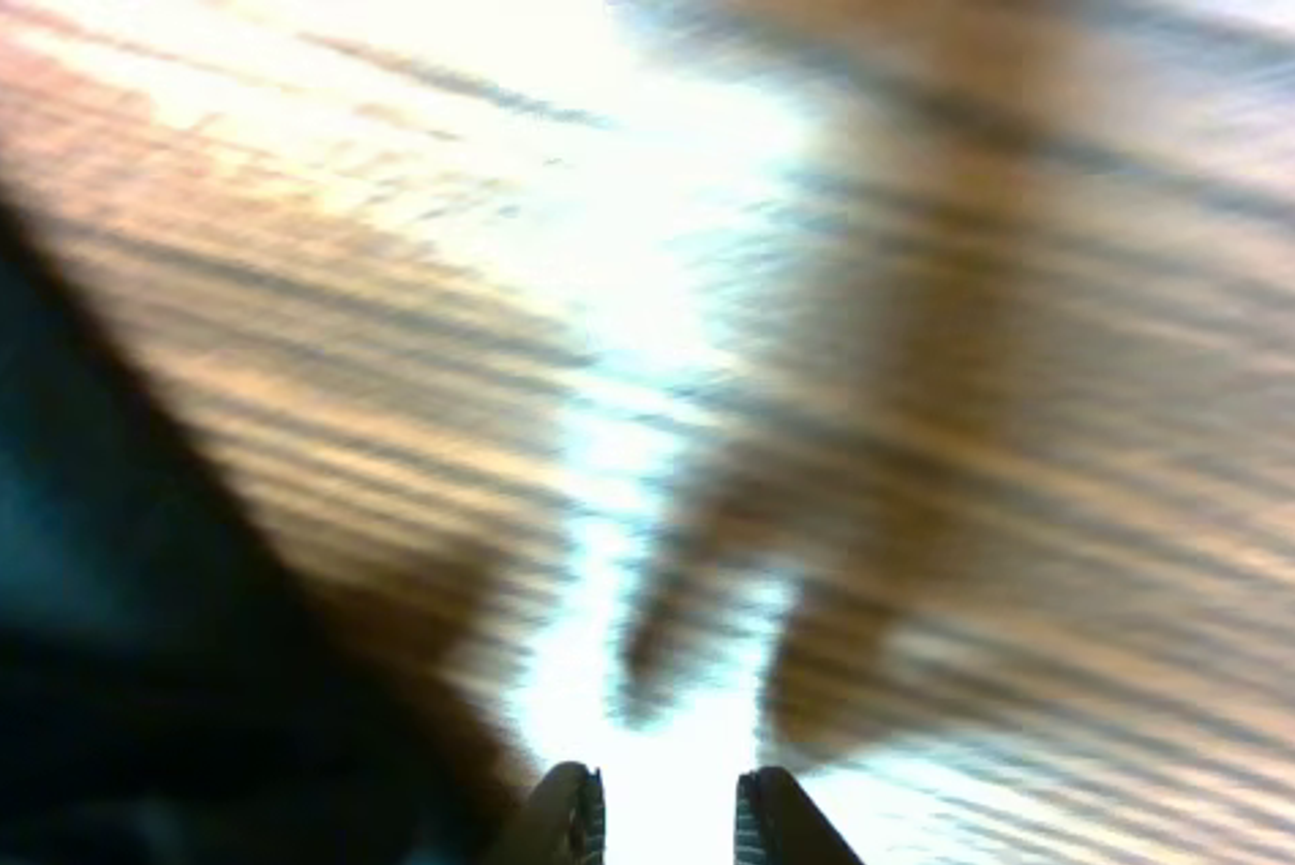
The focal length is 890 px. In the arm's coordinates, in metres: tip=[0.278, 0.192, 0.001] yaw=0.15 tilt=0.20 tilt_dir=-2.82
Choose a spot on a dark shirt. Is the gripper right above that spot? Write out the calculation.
Dark shirt: at (23, 656)
Going straight down, the gripper lands at: (682, 745)
Error right in the image ~ -0.080 m
Error up in the image ~ 0.007 m
Image right, in the arm's axes = (cos(yaw), sin(yaw)) = (cos(0.15), sin(0.15)) = (0.989, 0.149)
Image up, in the arm's axes = (-sin(yaw), cos(yaw)) = (-0.149, 0.989)
Move = error right * image right + error up * image up = -0.080 * (0.989, 0.149) + 0.007 * (-0.149, 0.989) = (-0.080, -0.005) m
Goal = tip + move = (0.278, 0.192) + (-0.080, -0.005) = (0.198, 0.187) m
Distance to move = sqrt((-0.080)**2 + (-0.005)**2) = 0.080 m
Lined up (within 0.02 m)? 0.080 >= 0.02, so no
